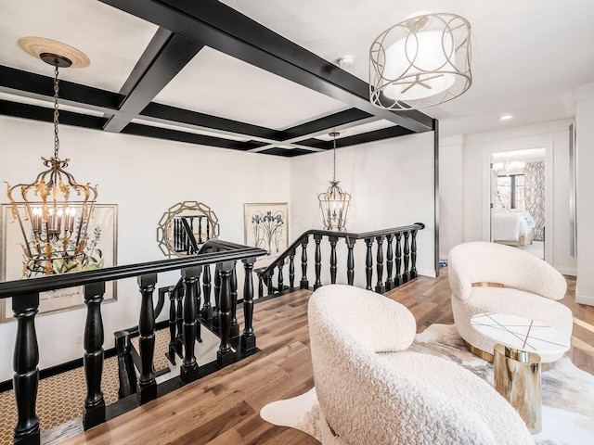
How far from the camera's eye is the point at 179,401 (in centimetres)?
157

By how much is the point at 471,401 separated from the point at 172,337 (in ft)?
10.8

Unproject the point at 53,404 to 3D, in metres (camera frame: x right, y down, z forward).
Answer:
(-2.78, 2.08, 3.21)

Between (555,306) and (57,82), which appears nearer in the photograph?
(555,306)

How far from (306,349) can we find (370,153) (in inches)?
153

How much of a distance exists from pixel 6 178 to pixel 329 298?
14.3 feet

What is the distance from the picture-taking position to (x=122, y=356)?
2.92 metres

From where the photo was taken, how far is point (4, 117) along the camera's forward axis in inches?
133

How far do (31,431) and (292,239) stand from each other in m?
5.46

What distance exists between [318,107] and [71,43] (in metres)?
2.46

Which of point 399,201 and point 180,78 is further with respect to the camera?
point 399,201

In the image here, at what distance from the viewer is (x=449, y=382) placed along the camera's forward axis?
43.9 inches

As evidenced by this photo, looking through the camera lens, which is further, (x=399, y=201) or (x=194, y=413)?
(x=399, y=201)

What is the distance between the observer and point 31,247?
142 inches

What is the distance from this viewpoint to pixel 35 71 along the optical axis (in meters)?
2.58

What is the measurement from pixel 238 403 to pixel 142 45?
2.58m

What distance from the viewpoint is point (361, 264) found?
5324mm

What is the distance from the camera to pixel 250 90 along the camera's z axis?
9.93 feet

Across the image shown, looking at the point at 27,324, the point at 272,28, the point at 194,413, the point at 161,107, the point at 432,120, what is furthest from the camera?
the point at 432,120

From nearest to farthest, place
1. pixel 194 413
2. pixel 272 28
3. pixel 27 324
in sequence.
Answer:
pixel 27 324 → pixel 194 413 → pixel 272 28

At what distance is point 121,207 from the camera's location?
4219 mm

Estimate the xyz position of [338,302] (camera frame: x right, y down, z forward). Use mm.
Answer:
(170, 331, 1161)

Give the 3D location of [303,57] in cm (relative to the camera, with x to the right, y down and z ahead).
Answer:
(5, -127, 216)
